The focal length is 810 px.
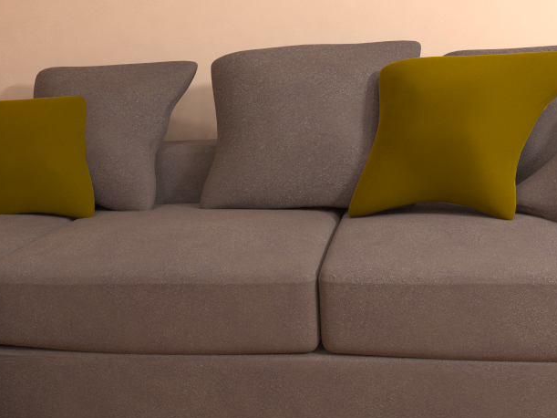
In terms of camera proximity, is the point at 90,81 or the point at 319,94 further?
the point at 90,81

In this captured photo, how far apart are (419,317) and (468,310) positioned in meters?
0.12

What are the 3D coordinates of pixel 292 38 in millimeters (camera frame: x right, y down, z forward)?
(55, -712, 3445)

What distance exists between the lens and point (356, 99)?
9.24 ft

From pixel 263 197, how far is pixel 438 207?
0.60 m

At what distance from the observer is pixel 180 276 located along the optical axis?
2.19 meters

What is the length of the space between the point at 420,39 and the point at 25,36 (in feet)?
5.70

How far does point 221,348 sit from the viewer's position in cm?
221

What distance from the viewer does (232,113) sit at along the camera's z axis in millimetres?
2938

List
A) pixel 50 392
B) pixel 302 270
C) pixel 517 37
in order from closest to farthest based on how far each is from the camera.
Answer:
1. pixel 302 270
2. pixel 50 392
3. pixel 517 37

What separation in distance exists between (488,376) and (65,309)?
1.16 metres

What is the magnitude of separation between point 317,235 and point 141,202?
83cm

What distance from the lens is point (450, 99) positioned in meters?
2.51

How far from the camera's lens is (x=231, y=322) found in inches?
85.9

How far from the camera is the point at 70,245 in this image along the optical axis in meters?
2.45

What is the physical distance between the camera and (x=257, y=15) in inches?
136

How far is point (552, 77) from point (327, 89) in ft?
2.39

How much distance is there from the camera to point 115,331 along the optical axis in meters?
2.24

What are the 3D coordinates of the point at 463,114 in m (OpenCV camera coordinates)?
(0.55, -0.28, 2.47)

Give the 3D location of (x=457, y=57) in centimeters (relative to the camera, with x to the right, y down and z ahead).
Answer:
(58, -49, 270)

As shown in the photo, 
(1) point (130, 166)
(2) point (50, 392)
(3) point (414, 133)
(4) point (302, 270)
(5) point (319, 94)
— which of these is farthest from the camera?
(1) point (130, 166)

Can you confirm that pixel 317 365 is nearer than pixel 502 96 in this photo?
Yes

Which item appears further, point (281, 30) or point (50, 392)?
point (281, 30)
